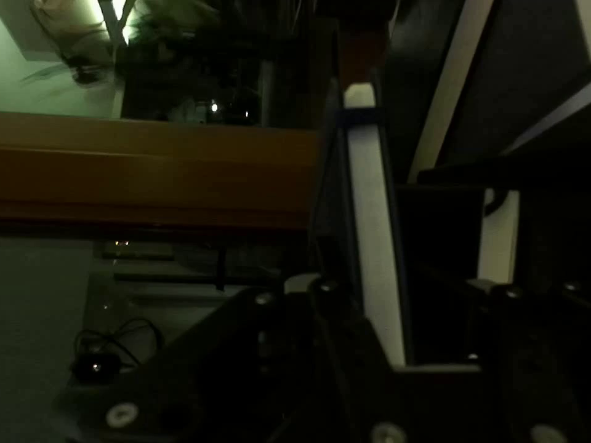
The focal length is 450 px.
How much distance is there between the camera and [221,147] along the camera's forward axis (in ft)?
0.996

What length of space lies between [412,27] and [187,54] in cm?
27.4

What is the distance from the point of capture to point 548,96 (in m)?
0.181

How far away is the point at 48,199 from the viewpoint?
0.362 meters

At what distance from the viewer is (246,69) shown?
48.0 centimetres

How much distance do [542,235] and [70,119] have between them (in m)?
0.279

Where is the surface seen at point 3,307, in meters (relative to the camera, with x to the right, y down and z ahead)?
(-2.094, 0.621, 3.164)

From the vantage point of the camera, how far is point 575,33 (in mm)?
168

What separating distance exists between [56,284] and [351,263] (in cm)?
365.5

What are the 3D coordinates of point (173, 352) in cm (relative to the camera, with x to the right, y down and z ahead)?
(-2.6, 2.9, 9.7)

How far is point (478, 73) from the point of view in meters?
0.229

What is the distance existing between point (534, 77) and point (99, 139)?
0.249 metres

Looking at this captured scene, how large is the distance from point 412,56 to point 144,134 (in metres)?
0.177

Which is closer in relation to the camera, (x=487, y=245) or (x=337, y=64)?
(x=487, y=245)

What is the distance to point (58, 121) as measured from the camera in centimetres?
29.2

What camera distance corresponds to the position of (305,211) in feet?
1.304

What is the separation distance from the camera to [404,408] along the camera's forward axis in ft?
0.249

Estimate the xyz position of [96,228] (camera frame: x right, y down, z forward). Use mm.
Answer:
(-176, 6, 394)

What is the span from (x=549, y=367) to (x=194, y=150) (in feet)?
0.829

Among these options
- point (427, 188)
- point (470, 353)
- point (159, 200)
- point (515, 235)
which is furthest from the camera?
point (159, 200)

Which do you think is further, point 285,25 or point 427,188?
point 285,25

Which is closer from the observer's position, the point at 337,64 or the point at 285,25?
the point at 337,64

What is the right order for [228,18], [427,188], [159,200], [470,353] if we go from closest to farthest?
[470,353], [427,188], [159,200], [228,18]
